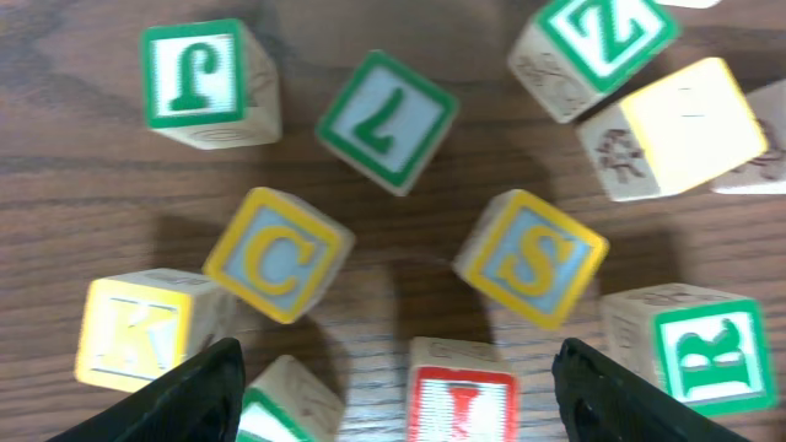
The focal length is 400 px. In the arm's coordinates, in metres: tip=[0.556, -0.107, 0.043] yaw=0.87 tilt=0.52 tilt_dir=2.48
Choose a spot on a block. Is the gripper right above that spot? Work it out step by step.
Block: at (386, 123)
Spot straight below the gripper: (395, 325)
Offset right in the picture ≈ -0.003 m
Offset up in the picture ≈ 0.062 m
Picture right, in the arm's axes = (cos(yaw), sin(yaw)) = (cos(0.87), sin(0.87)) = (0.645, 0.764)
Picture up, in the arm's axes = (-sin(yaw), cos(yaw)) = (-0.764, 0.645)
Move = offset right × picture right + offset up × picture up = -0.003 × (0.645, 0.764) + 0.062 × (-0.764, 0.645) = (-0.049, 0.038) m
Target = tip + move = (0.556, -0.107) + (-0.049, 0.038) = (0.507, -0.069) m
Distance to move = √((-0.049)² + 0.038²) = 0.062 m
Lined up (within 0.02 m)? 0.062 ≥ 0.02, so no
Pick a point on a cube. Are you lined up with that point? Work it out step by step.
Cube: at (531, 255)
Spot straight below the gripper: (395, 325)
Offset right in the picture ≈ 0.038 m
Offset up in the picture ≈ 0.025 m
Picture right, in the arm's axes = (cos(yaw), sin(yaw)) = (cos(0.87), sin(0.87)) = (0.645, 0.764)
Picture up, in the arm's axes = (-sin(yaw), cos(yaw)) = (-0.764, 0.645)
Move = offset right × picture right + offset up × picture up = 0.038 × (0.645, 0.764) + 0.025 × (-0.764, 0.645) = (0.005, 0.045) m
Target = tip + move = (0.556, -0.107) + (0.005, 0.045) = (0.561, -0.062) m
Distance to move = √(0.005² + 0.045²) = 0.045 m
Lined up (within 0.02 m)? 0.045 ≥ 0.02, so no
